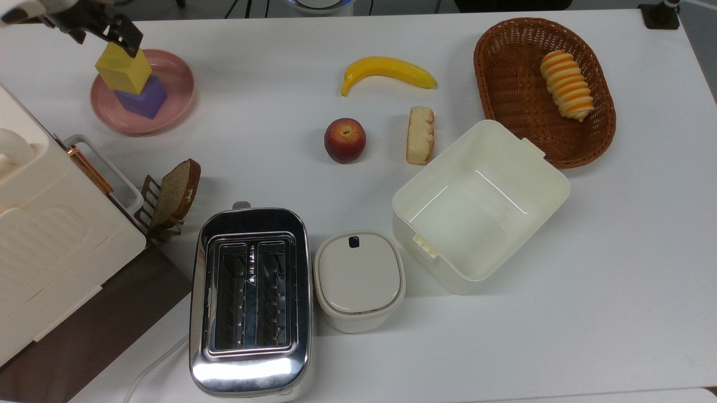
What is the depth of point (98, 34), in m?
0.755
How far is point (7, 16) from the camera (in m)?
0.636
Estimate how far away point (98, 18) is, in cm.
72.6
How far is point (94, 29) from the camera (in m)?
0.750
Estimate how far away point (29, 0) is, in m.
0.625
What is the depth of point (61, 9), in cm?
65.7
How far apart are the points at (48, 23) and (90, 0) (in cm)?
12.9
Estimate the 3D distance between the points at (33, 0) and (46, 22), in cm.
16.2
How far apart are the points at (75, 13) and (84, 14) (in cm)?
1.5
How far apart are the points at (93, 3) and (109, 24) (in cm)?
3.7
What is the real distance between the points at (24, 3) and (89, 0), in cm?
9.0
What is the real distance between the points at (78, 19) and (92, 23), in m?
0.038
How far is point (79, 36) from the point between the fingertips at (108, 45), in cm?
4.5
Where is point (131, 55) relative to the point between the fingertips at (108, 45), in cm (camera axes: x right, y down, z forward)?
4.3, 2.1, -1.0
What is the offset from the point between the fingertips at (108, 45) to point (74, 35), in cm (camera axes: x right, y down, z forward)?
-4.2, -0.8, -2.5
